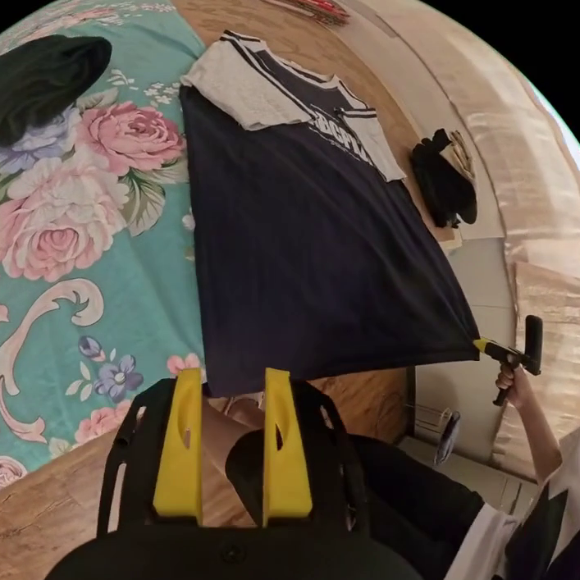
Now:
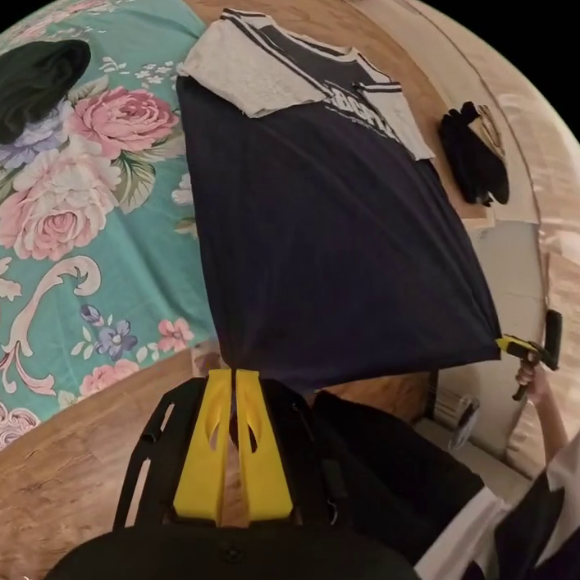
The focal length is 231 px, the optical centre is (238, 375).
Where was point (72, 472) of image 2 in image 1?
[52, 518]
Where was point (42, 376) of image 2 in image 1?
[30, 419]
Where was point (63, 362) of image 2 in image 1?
[56, 403]
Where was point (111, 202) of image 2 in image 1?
[120, 221]
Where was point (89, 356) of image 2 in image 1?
[87, 397]
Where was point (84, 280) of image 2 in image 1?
[84, 307]
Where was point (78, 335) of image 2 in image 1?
[74, 372]
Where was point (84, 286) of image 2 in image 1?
[83, 314]
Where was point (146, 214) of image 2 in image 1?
[156, 238]
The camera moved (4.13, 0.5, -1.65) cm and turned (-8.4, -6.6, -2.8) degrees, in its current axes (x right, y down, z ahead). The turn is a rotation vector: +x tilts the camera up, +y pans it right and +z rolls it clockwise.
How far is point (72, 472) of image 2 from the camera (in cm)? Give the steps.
In image 1: (52, 518)
Lens distortion: too large to triangulate
Depth ≈ 77.7 cm
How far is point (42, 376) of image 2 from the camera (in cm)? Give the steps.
In image 1: (30, 419)
Lens distortion: too large to triangulate
Depth ≈ 19.0 cm
